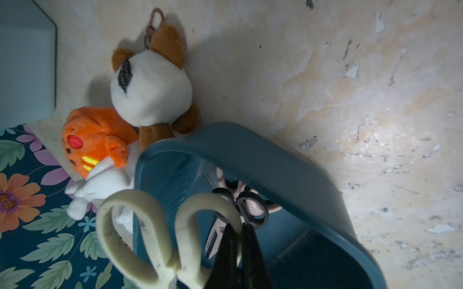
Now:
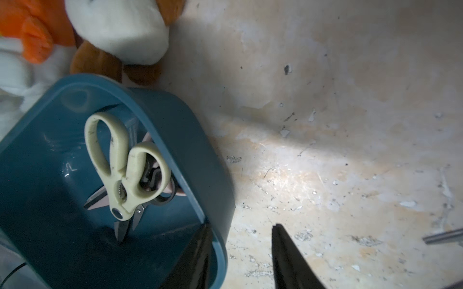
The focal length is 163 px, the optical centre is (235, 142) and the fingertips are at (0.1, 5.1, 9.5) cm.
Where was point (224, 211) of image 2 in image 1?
[332, 204]
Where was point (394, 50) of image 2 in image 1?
out of view
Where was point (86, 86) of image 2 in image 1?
[151, 158]
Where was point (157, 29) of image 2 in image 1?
[176, 76]
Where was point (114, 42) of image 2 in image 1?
[155, 112]
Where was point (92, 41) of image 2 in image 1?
[143, 124]
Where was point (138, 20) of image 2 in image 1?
[159, 80]
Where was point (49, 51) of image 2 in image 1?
[126, 152]
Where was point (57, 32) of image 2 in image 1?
[124, 135]
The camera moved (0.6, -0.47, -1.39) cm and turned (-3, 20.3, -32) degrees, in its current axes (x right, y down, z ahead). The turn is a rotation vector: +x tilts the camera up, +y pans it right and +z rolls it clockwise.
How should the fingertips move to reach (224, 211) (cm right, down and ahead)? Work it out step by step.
Same point in image 1: (332, 204)
Lens distortion: small
With the camera's turn undone = (332, 204) rotated by (3, -20.3, 32) degrees = (228, 212)
Disparity in x = 228 - 224 = 4 px, too small to triangulate
Depth: about 12.6 cm
Right of the camera: about -0.8 cm
Down from the camera: about 5.0 cm
From the fingertips = (right, down, depth) - fingertips = (-0.8, 5.0, 12.6) - (0.1, 5.1, 9.5) = (-0.9, -0.1, 3.1) cm
Between the fingers? no
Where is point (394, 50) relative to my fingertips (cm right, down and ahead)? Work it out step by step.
Same point in image 1: out of view, so can't triangulate
Depth: about 10.5 cm
Right of the camera: about 10.3 cm
Down from the camera: about -5.5 cm
From the fingertips = (right, down, depth) - fingertips = (10.3, -5.5, 10.5) - (0.1, 5.1, 9.5) = (10.2, -10.6, 1.0) cm
Between the fingers? no
